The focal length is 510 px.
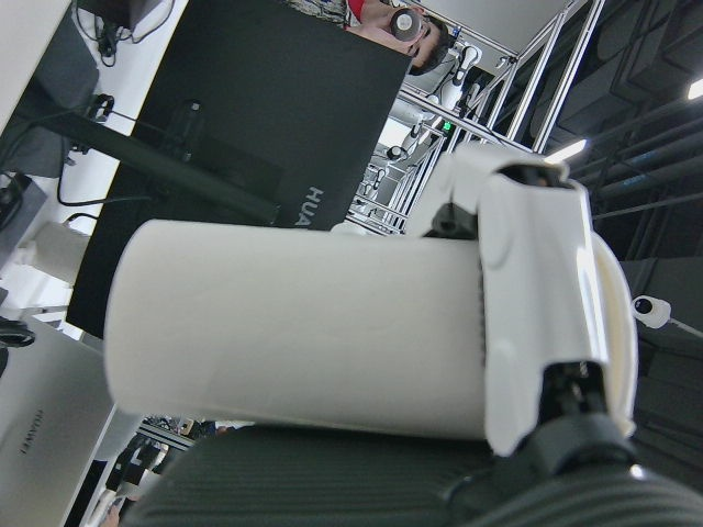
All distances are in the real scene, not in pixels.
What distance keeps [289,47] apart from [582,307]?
0.69 m

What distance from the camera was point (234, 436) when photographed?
10.6 centimetres

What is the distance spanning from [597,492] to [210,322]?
76mm

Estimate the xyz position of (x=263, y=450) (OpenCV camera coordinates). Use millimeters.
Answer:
(-18, 36, 99)

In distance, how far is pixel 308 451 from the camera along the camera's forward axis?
9.9 centimetres

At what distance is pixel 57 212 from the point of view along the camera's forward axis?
2.556 feet

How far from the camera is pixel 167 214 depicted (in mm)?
687

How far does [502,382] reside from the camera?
8.4cm

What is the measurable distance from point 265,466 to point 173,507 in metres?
0.02

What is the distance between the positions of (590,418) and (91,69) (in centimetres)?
74.9

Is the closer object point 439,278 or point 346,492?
point 346,492

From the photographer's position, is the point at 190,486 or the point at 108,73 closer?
the point at 190,486

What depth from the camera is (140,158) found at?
59.5cm

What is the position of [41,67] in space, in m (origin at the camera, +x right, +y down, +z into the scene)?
(-0.335, -0.215, 0.545)

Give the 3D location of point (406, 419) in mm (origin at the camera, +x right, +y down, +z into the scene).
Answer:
(11, 31, 103)

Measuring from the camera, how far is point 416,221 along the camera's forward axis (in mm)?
124

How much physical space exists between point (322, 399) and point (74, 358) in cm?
80.6

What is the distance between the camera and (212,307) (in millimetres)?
108

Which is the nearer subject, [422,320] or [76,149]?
[422,320]

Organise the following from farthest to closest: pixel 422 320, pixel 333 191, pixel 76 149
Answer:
pixel 76 149
pixel 333 191
pixel 422 320

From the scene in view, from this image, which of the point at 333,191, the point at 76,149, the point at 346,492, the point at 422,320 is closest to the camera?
the point at 346,492

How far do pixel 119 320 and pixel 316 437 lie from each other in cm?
5.0

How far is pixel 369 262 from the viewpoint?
0.365ft
